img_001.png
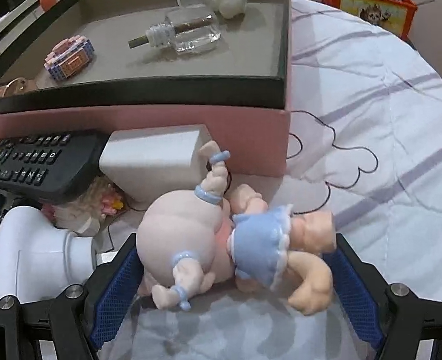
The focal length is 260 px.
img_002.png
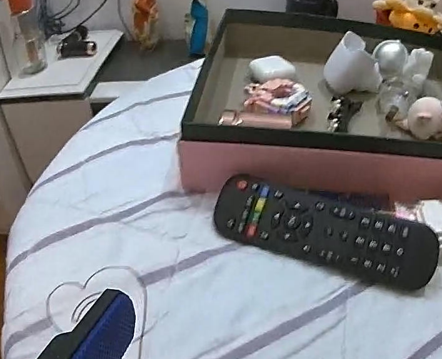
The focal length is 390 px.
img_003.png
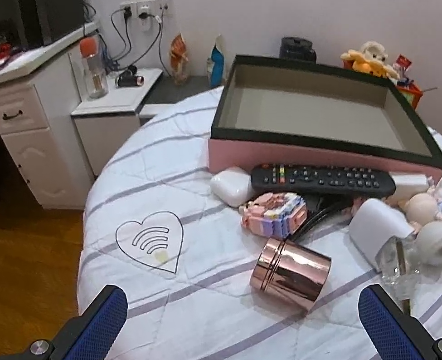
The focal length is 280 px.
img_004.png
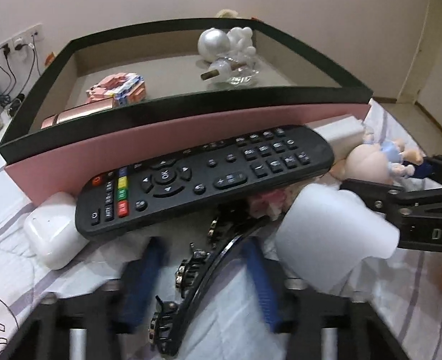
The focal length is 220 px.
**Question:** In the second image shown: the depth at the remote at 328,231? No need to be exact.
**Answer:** approximately 0.23 m

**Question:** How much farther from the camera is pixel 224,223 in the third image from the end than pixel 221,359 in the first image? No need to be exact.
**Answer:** 0.17 m

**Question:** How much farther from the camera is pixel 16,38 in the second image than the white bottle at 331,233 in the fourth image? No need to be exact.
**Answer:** 0.85 m

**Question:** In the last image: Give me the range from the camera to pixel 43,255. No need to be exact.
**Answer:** approximately 0.09 m

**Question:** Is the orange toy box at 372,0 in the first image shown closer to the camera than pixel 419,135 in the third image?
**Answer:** no

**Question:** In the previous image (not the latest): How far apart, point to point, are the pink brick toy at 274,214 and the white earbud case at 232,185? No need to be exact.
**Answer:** approximately 0.06 m

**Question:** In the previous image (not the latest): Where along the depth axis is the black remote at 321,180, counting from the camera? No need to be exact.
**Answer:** approximately 0.26 m

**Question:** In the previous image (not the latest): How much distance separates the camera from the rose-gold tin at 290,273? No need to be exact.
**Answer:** approximately 0.19 m

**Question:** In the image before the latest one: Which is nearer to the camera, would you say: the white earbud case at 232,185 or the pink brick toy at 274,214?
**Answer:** the pink brick toy

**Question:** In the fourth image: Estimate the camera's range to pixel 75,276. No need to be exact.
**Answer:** approximately 0.09 m

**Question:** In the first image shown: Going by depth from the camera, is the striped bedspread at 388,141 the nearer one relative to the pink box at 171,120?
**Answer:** no

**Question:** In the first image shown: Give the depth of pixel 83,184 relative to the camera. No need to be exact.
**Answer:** approximately 0.11 m

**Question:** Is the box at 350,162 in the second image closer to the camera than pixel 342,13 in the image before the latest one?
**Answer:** yes

